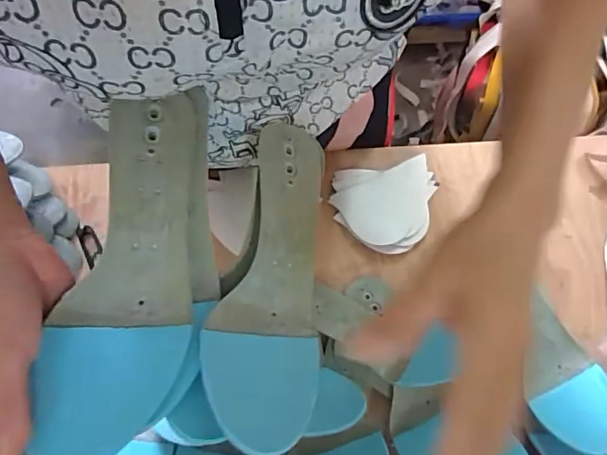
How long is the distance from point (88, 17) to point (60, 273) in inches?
6.49

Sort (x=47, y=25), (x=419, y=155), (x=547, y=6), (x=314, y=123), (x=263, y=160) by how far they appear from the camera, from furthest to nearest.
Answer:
(x=419, y=155)
(x=314, y=123)
(x=263, y=160)
(x=547, y=6)
(x=47, y=25)

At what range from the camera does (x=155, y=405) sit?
0.273 m

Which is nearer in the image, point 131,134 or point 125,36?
point 125,36

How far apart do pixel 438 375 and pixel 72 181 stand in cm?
49.5

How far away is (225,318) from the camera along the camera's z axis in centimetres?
32.2

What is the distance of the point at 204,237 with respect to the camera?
330mm

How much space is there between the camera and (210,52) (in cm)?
22.6

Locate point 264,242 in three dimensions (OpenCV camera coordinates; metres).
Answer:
(-0.027, 0.011, 0.338)

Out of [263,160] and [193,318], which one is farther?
[263,160]

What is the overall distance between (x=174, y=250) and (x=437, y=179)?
38.0cm

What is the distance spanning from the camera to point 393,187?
571mm

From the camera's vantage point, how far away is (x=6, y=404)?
0.239 meters

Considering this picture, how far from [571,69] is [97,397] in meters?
0.332

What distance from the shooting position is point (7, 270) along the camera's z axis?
0.266 metres

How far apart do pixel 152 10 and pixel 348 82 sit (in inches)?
7.90

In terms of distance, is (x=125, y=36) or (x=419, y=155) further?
(x=419, y=155)

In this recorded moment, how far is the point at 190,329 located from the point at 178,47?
17.3 centimetres

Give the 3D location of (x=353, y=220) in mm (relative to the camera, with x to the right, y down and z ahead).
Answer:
(61, -9, 559)

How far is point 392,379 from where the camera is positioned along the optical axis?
46.1 centimetres

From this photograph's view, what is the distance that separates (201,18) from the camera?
206 millimetres

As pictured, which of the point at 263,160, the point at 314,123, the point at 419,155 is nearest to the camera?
the point at 263,160

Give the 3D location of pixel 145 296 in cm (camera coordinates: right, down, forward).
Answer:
(-10.1, 4.4, 31.5)
